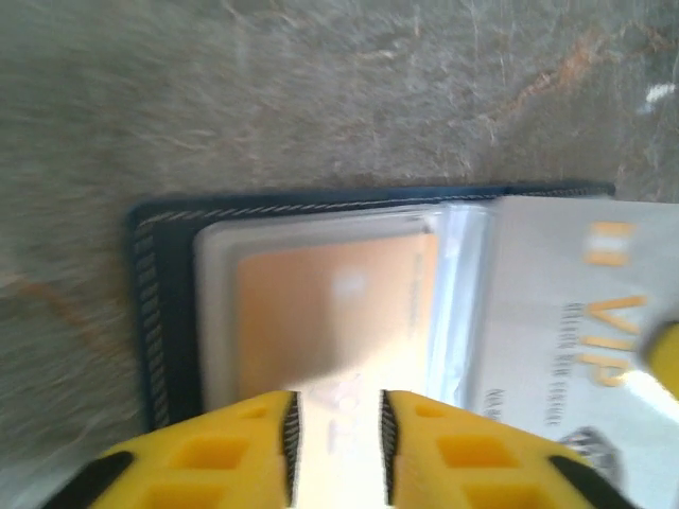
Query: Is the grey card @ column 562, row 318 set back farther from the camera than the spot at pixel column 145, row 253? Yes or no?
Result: yes
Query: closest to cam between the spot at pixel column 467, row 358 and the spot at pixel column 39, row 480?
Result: the spot at pixel column 39, row 480
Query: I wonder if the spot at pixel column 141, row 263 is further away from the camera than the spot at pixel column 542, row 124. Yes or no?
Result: no
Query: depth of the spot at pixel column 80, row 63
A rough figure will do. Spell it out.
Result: sixty-seven millimetres
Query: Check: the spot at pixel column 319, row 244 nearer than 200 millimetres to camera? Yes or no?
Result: yes
